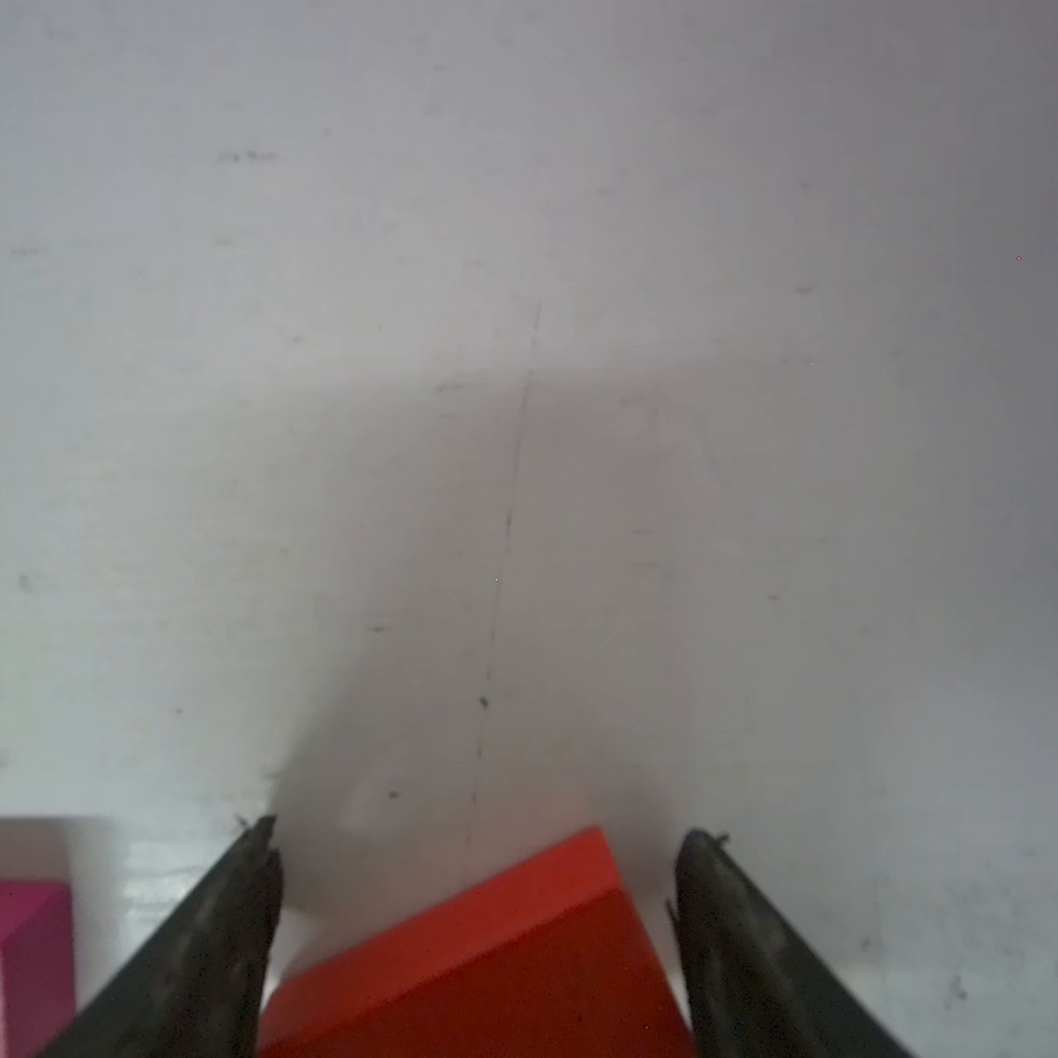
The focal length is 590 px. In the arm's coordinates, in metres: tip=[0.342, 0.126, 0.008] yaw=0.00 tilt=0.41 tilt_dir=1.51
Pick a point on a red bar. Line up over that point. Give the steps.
Red bar: at (495, 951)
Where the gripper would land: (493, 870)
Gap right in the picture ≈ -0.001 m
Gap up in the picture ≈ -0.002 m
Picture right, in the arm's axes = (cos(yaw), sin(yaw)) = (cos(0.00), sin(0.00)) = (1.000, 0.000)
Picture up, in the arm's axes = (-sin(yaw), cos(yaw)) = (0.000, 1.000)
Move = gap right × picture right + gap up × picture up = -0.001 × (1.000, 0.000) + (-0.002) × (0.000, 1.000) = (-0.001, -0.002) m
Target = tip + move = (0.342, 0.126) + (-0.001, -0.002) = (0.341, 0.124) m
Distance to move = √((-0.001)² + (-0.002)²) = 0.002 m
Already lined up (within 0.02 m)? 0.002 < 0.02, so yes
